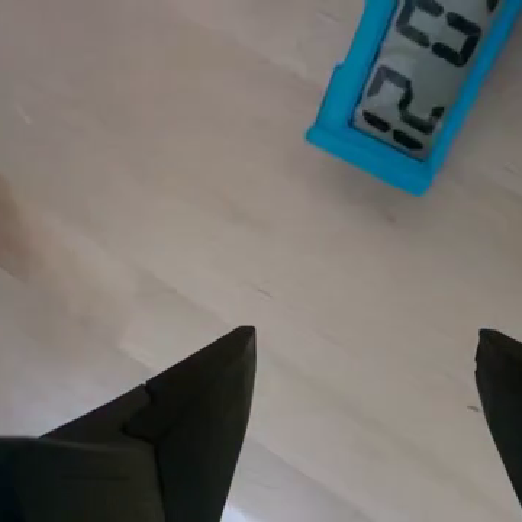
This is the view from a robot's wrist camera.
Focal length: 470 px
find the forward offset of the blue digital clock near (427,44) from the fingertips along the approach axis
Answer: 2.3 cm
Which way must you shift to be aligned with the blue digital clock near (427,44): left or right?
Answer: right
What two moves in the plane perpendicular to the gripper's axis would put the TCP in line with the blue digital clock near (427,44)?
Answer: right 1.5 cm / up 6.7 cm
